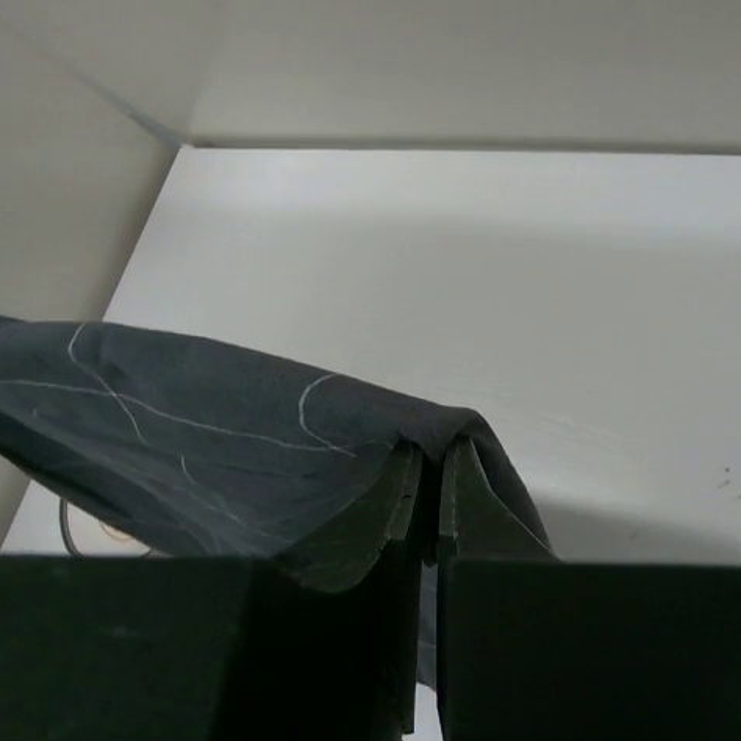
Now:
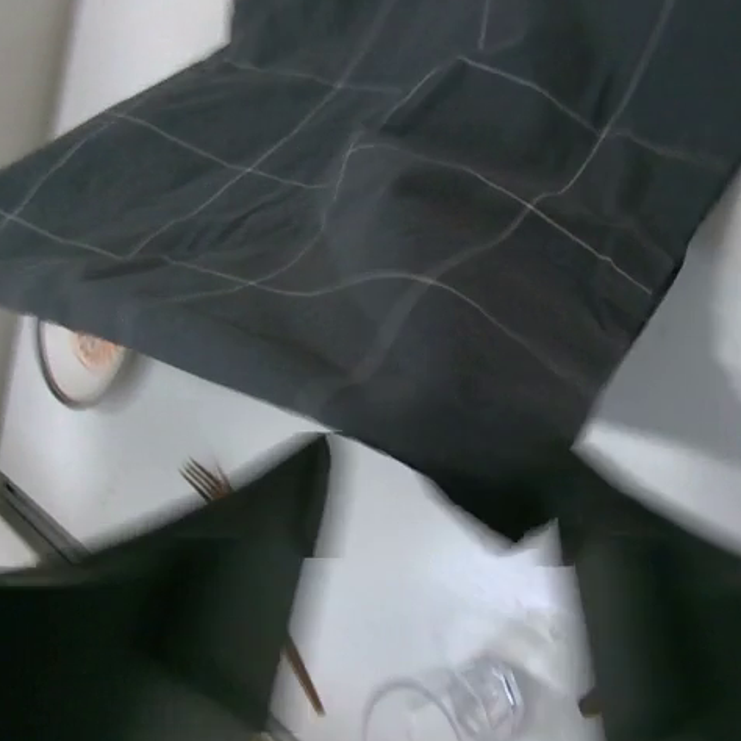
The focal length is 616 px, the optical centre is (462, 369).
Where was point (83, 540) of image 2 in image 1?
hidden
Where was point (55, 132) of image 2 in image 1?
[93, 323]
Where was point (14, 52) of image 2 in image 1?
[79, 261]
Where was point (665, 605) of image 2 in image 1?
on the gripper
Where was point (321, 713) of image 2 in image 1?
out of view
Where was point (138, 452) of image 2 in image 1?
hidden
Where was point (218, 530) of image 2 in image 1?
on the gripper
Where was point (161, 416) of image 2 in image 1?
hidden
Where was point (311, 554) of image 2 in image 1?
on the gripper
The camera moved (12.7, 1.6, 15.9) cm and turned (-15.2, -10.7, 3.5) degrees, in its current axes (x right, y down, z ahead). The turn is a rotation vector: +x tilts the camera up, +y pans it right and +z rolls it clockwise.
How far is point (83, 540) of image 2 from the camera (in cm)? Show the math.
In image 1: hidden, so can't triangulate
Estimated depth ≈ 62.3 cm
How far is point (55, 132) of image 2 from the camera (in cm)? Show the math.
In image 1: (93, 323)
Lens distortion: small
With the camera's turn undone = (93, 323) rotated by (15.2, 10.7, -3.5) degrees = (215, 182)
Shift in x = 215 − 55 = 160 px
Pixels from centre = 215 − 462 = -247 px
Depth = (focal length × move right − pixels from centre × move ahead) ÷ shift = (616 × 12.7 − (-247) × 15.9) ÷ 160 = (7823.2 − (-3927.3)) ÷ 160 = 11750.5 ÷ 160 = 73.4 cm
